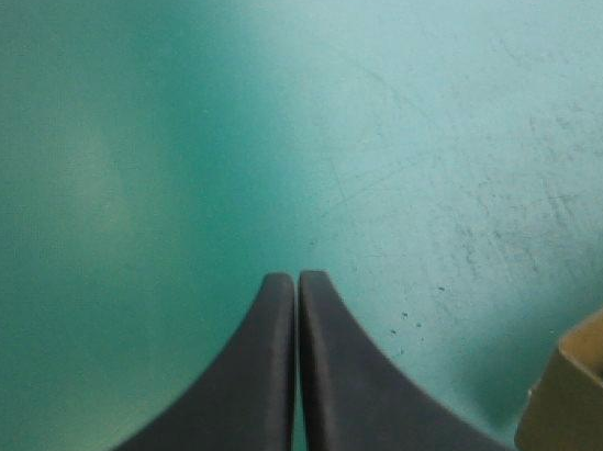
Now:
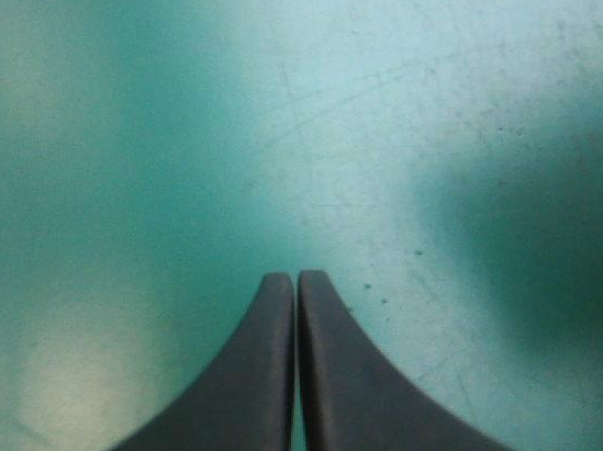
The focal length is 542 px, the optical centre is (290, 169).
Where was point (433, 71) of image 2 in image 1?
[440, 157]
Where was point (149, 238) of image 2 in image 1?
[242, 285]
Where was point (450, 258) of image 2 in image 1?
[465, 292]
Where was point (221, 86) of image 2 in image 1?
[288, 176]
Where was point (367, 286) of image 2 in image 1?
[404, 315]
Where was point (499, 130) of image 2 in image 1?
[493, 196]
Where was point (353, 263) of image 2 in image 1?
[391, 298]
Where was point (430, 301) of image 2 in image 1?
[452, 325]
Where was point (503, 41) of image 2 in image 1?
[489, 133]
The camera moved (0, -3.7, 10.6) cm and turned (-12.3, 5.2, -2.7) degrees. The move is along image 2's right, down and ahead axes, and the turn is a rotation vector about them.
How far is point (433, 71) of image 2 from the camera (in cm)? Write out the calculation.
Same point in image 1: (440, 157)
Lens distortion: small
Corrected for the turn = (440, 157) rotated by (12.3, -5.2, 2.7) degrees = (394, 46)
Disparity in x = 394 - 433 = -39 px
Pixels from centre = 394 - 290 = 104 px
Depth = (focal length · move right - pixels from centre · move ahead) / disparity = (542 · 0 - 104 · 10.6) / (-39) = (0 - 1102.4) / (-39) = -1102.4 / (-39) = 28.3 cm
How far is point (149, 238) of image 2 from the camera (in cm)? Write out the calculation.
Same point in image 1: (242, 285)
Lens distortion: small
Corrected for the turn = (242, 285) rotated by (12.3, -5.2, 2.7) degrees = (191, 164)
Disparity in y = 164 - 238 = -74 px
Pixels from centre = 164 - 169 = -5 px
Depth = (focal length · move down - pixels from centre · move ahead) / disparity = (542 · (-3.7) - (-5) · 10.6) / (-74) = (-2005.4 - (-53)) / (-74) = -1952.4 / (-74) = 26.4 cm
